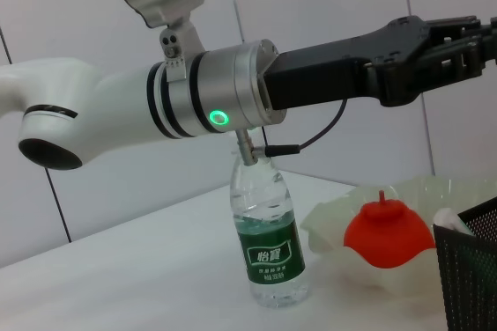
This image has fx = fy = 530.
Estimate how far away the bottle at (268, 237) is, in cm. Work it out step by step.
Real size: about 14.4 cm
Opposite edges: (253, 165), (283, 306)
Apparent size = sqrt((283 - 253)^2 + (306 - 165)^2) = 144 px
Distance = focal length * real size / apparent size = 530 * 14.4 / 144 = 53.0 cm
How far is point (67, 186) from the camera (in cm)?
90.9
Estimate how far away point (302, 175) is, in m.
0.972
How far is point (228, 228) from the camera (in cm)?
79.3
